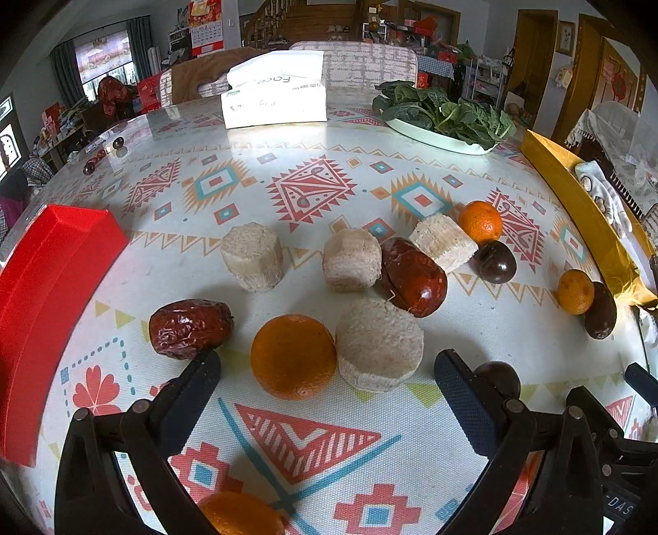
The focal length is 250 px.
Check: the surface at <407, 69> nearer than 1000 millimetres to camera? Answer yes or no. Yes
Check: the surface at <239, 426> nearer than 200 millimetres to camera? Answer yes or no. Yes
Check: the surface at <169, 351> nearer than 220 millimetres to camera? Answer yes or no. Yes
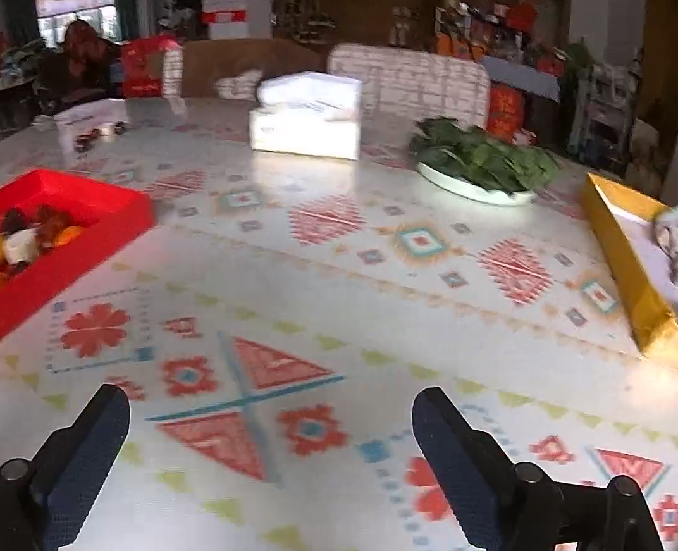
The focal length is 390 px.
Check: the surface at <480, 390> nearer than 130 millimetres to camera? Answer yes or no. No
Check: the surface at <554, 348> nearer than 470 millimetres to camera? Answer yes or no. Yes
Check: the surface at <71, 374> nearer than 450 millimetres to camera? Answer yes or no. Yes
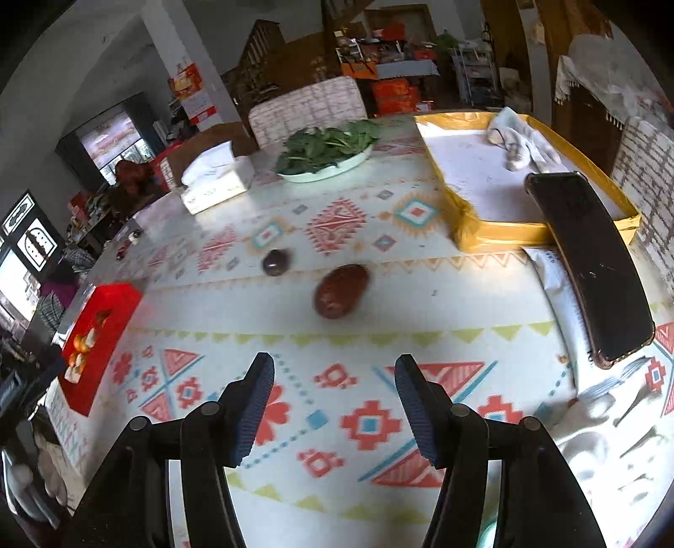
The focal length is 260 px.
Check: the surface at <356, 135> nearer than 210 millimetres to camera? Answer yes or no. No
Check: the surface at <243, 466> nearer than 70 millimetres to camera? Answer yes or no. No
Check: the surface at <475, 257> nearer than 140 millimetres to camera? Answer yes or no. No
